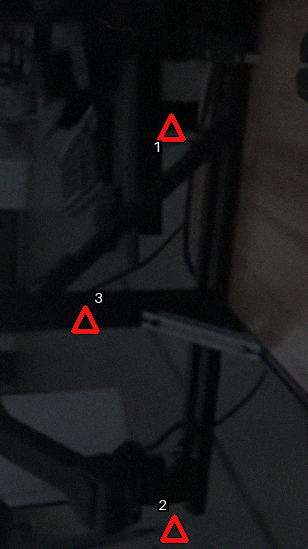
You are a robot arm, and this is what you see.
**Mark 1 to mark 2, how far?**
roughly 285.7 cm

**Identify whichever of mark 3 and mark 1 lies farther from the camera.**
mark 1

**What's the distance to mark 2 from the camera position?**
roughly 362.0 cm

